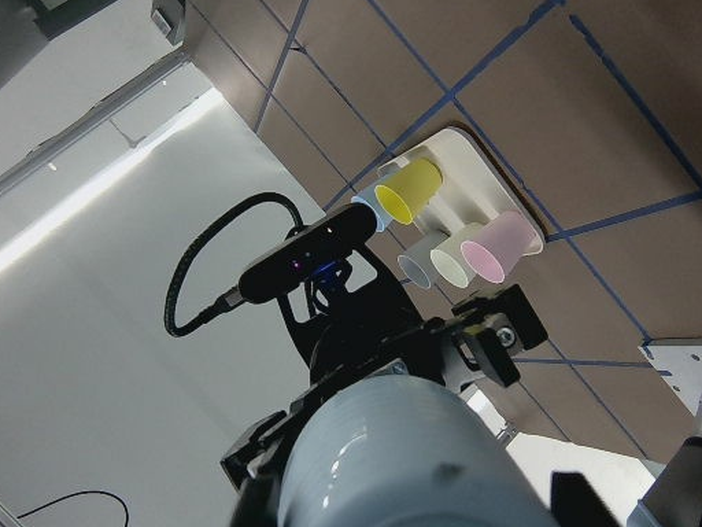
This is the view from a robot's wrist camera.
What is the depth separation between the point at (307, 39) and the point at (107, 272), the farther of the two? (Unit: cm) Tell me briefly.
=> It's 132.8 centimetres deeper.
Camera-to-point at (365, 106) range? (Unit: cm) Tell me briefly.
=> About 100.5 centimetres.
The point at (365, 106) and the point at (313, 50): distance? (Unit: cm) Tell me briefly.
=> About 12.1 centimetres.
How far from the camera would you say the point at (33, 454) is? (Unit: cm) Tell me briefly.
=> Its depth is about 217.8 centimetres.
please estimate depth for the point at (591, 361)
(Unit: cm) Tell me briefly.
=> It's 103.6 centimetres away.
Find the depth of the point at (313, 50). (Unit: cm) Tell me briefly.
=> Somewhere near 100.7 centimetres.
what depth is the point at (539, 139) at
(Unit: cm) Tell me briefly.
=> That's 74.7 centimetres.
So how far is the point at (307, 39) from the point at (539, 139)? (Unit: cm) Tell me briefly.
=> Looks like 43.1 centimetres.
